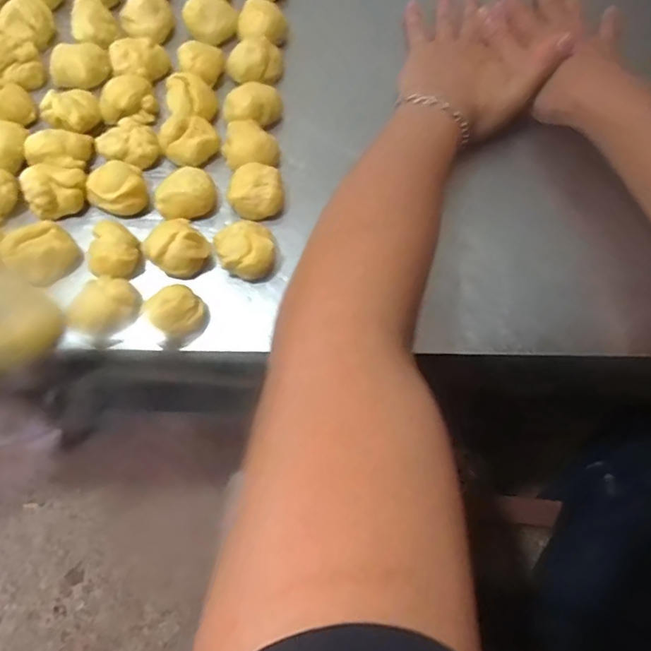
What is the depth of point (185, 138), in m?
0.418
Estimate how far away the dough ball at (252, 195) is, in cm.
42.2
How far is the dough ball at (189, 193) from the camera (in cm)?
41.5
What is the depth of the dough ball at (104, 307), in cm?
37.7
